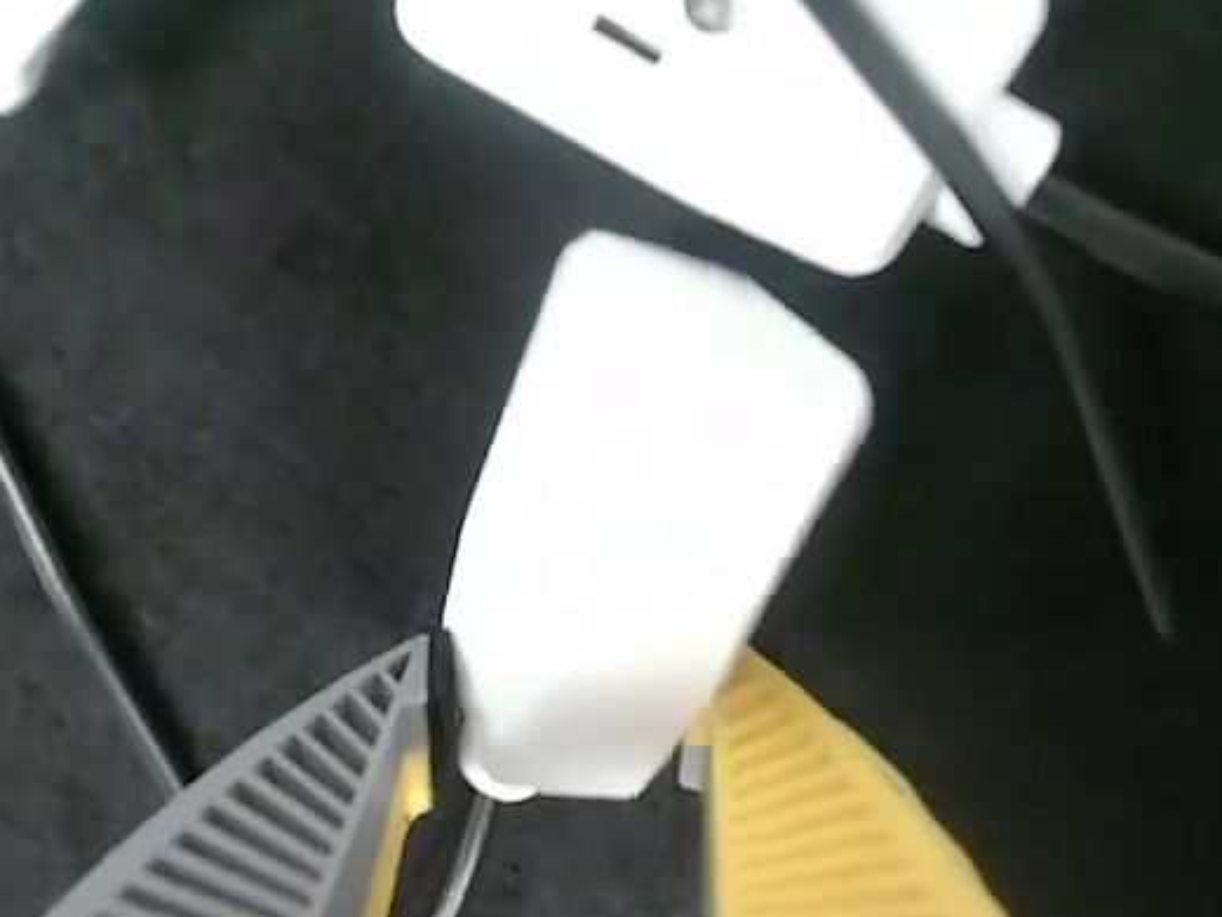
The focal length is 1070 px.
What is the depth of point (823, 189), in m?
0.098
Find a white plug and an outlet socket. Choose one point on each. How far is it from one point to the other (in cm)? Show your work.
White plug: at (652, 509), depth ≈ 9.6 cm
Outlet socket: at (710, 71), depth ≈ 9.7 cm
Offset across the image ≈ 4.0 cm
Depth offset = 9.7 - 9.6 = 0.1 cm
Total distance = sqrt(offset across the image^2 + depth offset^2) = sqrt(4.0^2 + 0.1^2) = 4.0 cm
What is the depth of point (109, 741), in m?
0.140
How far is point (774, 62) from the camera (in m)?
0.096
